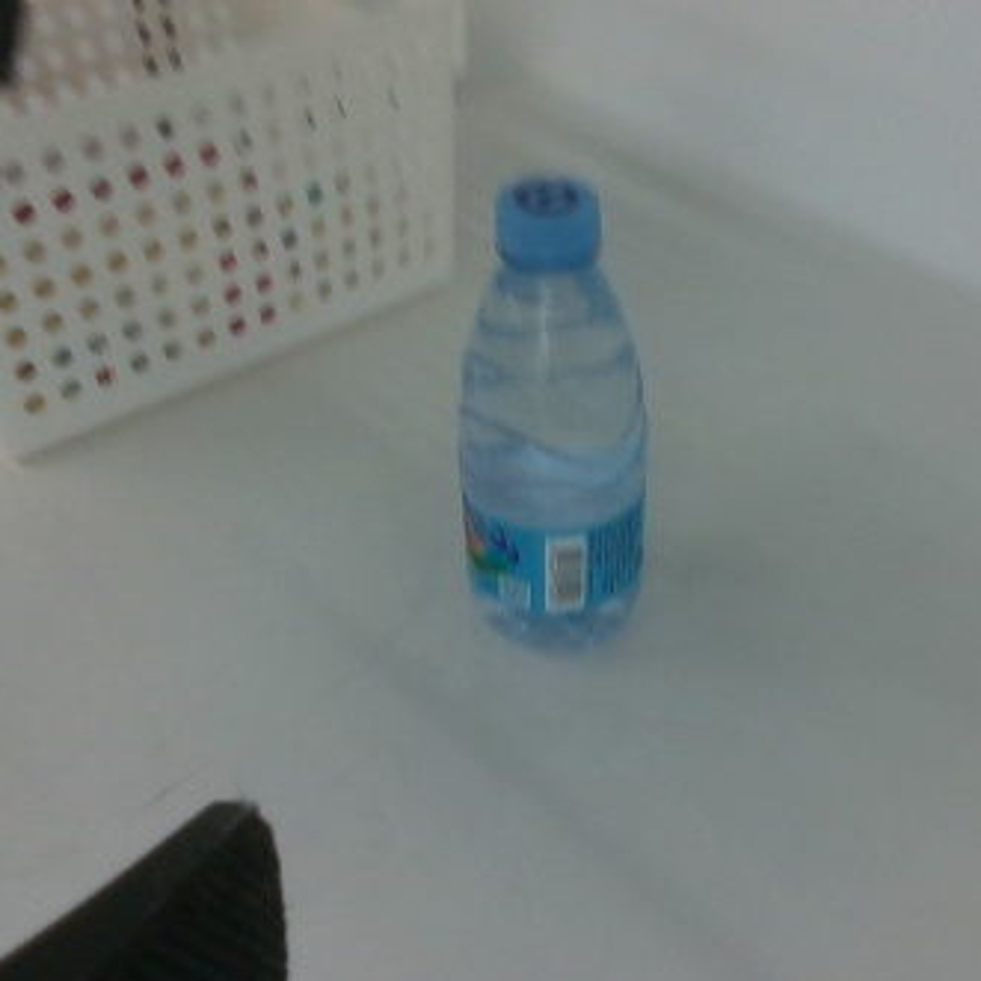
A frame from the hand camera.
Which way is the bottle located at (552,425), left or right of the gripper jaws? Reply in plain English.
Relative to the gripper, the bottle located at (552,425) is on the left.
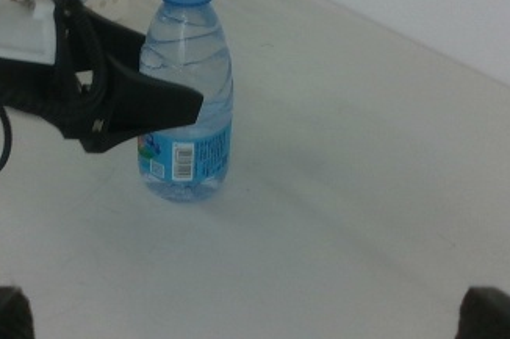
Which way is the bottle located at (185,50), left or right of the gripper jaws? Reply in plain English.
Relative to the gripper, the bottle located at (185,50) is on the left.
